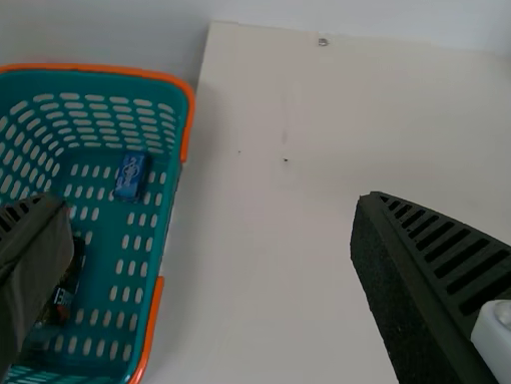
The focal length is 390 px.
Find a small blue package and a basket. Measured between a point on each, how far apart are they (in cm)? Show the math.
Small blue package: at (132, 169), depth ≈ 60.6 cm
Basket: at (39, 127), depth ≈ 55.3 cm
Difference across the image ≈ 13.3 cm
Depth difference = 60.6 - 55.3 = 5.3 cm
Distance = √(difference across the image² + depth difference²) = √(13.3² + 5.3²) = 14.3 cm
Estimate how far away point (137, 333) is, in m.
0.35
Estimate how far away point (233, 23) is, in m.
0.59
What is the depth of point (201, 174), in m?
0.48
